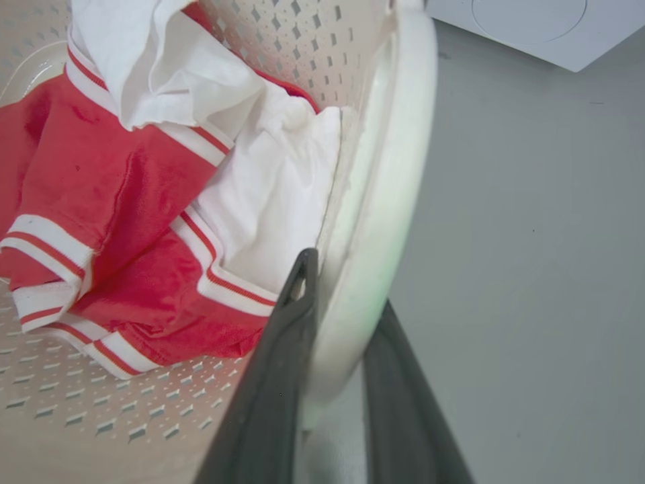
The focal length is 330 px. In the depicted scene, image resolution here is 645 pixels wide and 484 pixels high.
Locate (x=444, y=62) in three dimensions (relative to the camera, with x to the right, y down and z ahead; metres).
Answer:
(0.093, -0.136, 0.248)

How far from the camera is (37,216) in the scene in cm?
15.4

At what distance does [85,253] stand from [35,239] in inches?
1.03

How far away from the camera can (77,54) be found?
6.09 inches

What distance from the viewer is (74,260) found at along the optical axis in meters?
0.154

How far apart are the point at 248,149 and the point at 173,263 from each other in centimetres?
7.5

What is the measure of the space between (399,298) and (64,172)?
0.678ft

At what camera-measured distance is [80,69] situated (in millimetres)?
157

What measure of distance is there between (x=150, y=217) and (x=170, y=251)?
2.1 cm

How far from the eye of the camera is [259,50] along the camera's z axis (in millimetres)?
199

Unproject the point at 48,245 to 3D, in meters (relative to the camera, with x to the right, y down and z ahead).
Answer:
(-0.130, 0.002, 0.154)

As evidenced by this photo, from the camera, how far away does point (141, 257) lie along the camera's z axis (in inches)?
7.15

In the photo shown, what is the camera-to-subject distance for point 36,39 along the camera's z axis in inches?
9.05

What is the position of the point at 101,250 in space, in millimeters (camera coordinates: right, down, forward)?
(-106, 4, 159)

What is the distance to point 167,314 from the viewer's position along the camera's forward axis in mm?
173

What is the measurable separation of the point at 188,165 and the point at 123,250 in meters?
0.056

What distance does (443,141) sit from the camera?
0.241 meters

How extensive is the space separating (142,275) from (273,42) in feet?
0.494
